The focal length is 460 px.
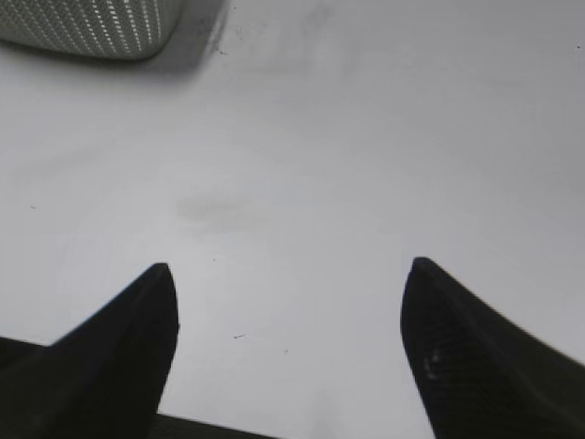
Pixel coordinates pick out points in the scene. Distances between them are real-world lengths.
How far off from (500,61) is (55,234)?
380 millimetres

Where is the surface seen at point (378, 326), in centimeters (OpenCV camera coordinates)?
(5.5, 6.8, 29.4)

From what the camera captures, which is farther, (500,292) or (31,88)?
(31,88)

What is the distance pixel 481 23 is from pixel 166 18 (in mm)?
279

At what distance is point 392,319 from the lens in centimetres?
29.6

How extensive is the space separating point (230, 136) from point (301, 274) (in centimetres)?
12.4

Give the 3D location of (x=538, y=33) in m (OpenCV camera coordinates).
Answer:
(0.223, -0.169, 0.413)

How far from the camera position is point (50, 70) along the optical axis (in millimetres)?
384

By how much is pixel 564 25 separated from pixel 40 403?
0.497 metres

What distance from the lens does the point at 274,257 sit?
314mm

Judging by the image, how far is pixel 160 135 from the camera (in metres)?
0.356

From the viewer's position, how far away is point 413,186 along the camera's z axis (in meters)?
0.340

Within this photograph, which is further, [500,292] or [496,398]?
[500,292]

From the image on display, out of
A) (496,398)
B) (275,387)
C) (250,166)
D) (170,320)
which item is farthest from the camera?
(250,166)

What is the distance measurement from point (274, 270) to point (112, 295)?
105mm

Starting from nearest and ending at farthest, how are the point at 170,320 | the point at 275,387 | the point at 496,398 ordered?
1. the point at 496,398
2. the point at 170,320
3. the point at 275,387

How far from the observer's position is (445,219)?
32.8 cm

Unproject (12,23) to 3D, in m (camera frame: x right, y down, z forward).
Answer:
(-0.216, -0.151, 0.355)

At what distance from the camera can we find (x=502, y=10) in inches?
16.72

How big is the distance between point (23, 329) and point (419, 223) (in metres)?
0.266

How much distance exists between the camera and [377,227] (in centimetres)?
32.4

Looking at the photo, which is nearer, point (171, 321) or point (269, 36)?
point (171, 321)

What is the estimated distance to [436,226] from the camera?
326 millimetres
